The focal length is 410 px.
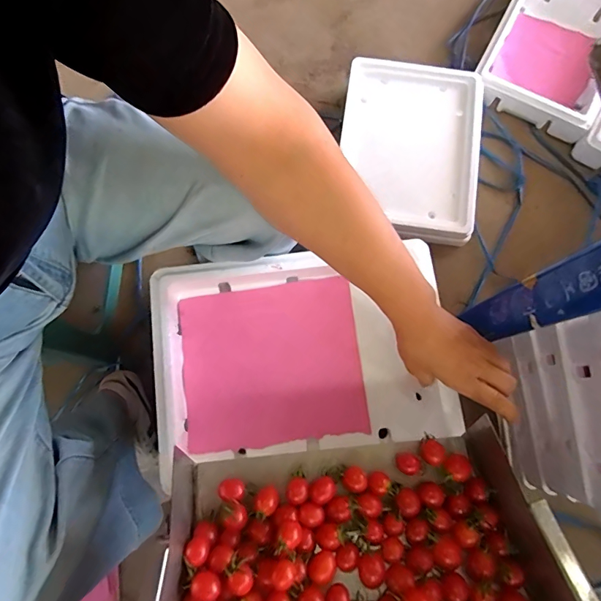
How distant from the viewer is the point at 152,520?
0.604 metres

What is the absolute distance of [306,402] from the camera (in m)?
0.534

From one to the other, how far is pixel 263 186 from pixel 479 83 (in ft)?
2.407

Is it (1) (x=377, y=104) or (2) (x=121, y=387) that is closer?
(2) (x=121, y=387)

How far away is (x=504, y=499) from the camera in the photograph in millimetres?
386

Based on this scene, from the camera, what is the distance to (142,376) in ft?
2.595

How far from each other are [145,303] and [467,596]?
2.306 feet

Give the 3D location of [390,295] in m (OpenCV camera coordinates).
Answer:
(0.084, -0.004, 0.389)

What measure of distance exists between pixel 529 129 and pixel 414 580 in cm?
91.1

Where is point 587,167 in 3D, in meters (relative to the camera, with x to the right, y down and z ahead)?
(0.606, -0.282, 0.874)

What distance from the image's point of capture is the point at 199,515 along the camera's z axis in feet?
1.365

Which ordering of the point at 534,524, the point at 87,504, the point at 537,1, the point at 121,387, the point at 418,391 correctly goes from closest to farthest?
1. the point at 534,524
2. the point at 87,504
3. the point at 418,391
4. the point at 121,387
5. the point at 537,1

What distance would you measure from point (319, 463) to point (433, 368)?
15.6 cm

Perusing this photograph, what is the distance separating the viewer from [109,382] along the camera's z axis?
0.711 m

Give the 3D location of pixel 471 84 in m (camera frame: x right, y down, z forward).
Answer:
(0.340, -0.428, 0.821)

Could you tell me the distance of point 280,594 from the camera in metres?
0.373

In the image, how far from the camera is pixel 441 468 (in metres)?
0.422

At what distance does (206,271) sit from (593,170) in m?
0.851

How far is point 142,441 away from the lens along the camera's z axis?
0.692 metres

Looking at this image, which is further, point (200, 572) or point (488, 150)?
point (488, 150)

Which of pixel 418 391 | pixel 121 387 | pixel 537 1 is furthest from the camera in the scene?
pixel 537 1

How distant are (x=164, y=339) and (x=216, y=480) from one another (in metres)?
0.169

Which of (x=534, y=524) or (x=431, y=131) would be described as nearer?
(x=534, y=524)
